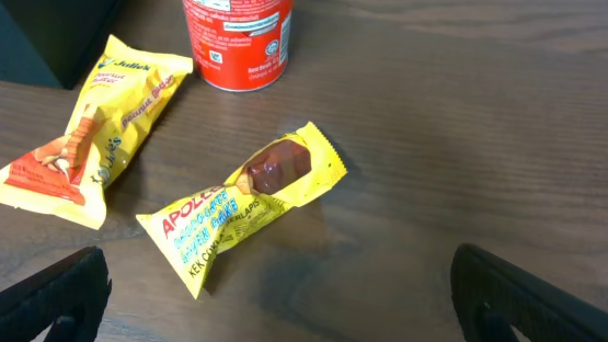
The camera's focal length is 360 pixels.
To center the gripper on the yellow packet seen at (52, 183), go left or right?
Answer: left
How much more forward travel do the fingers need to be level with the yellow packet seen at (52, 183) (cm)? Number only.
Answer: 8
